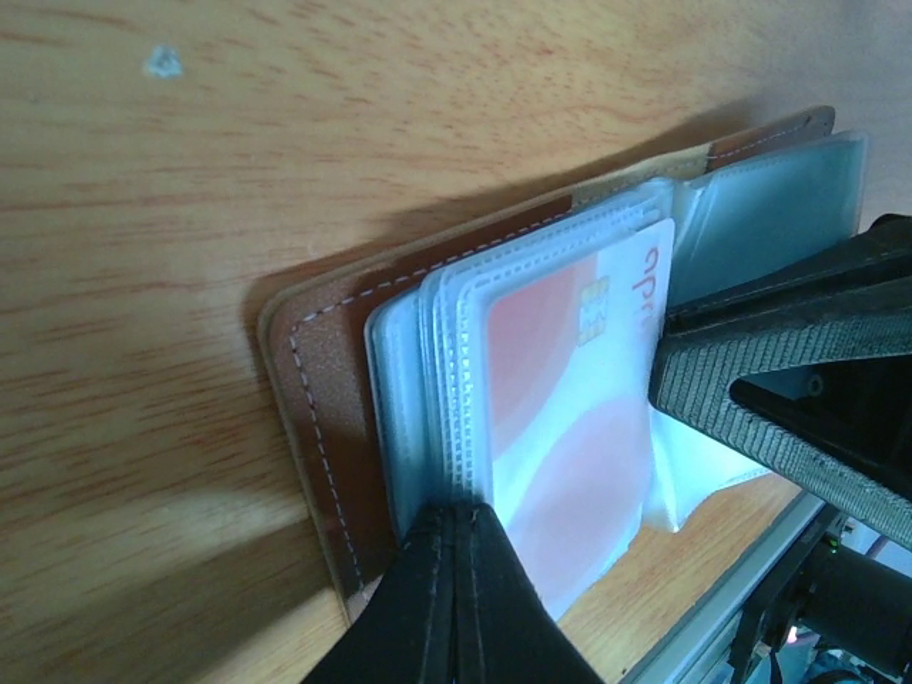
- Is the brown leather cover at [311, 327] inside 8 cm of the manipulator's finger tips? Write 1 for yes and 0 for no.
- 1
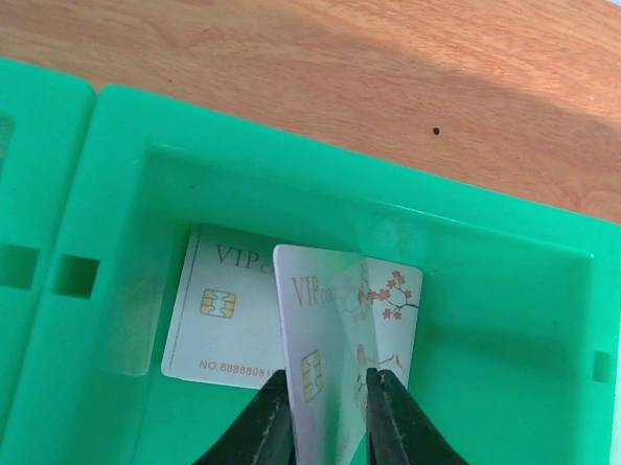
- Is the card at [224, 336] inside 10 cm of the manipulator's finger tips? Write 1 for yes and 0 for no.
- 1
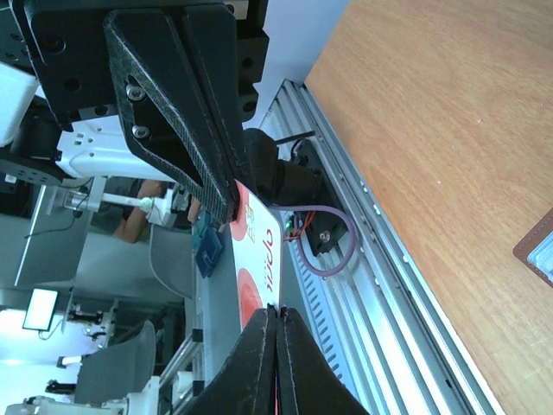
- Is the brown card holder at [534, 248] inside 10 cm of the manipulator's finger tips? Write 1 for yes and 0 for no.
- 0
